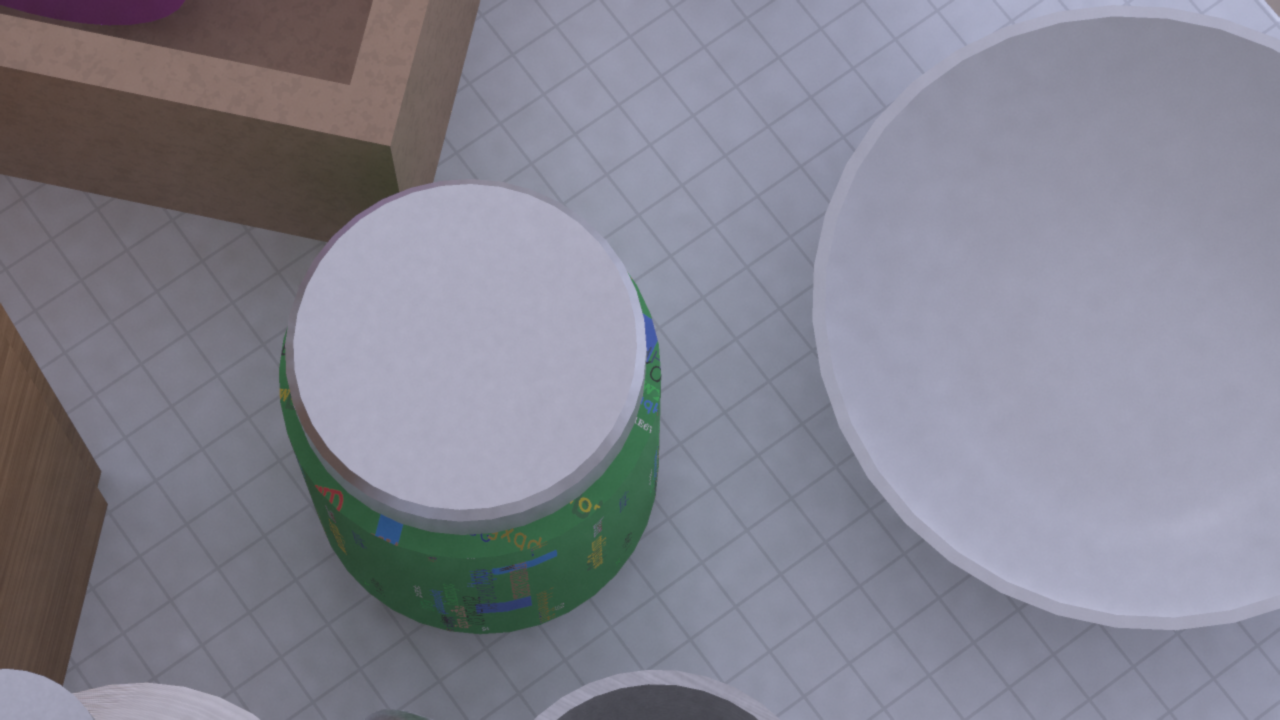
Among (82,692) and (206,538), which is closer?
(82,692)

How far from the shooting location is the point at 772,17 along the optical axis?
0.78 metres

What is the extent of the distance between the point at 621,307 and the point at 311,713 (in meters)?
0.14

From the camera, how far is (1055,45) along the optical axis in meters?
0.74

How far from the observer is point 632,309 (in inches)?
25.56

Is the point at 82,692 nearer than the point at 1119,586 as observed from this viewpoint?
Yes

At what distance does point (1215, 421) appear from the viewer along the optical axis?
2.427ft

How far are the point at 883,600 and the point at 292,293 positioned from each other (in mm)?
166

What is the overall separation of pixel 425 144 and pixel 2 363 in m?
0.15

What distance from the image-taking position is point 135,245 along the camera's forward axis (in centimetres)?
75.8

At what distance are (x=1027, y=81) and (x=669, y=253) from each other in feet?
0.32

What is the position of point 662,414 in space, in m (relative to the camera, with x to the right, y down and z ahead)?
(0.006, 0.013, 0.744)

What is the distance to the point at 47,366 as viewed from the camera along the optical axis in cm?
74.8

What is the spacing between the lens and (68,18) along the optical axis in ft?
2.53

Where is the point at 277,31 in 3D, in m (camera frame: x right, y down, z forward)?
(-0.093, -0.084, 0.773)

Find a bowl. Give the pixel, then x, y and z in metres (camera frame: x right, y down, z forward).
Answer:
(1073, 314), at (0.108, -0.011, 0.748)

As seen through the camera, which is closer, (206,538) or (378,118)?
(378,118)

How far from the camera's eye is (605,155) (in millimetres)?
766
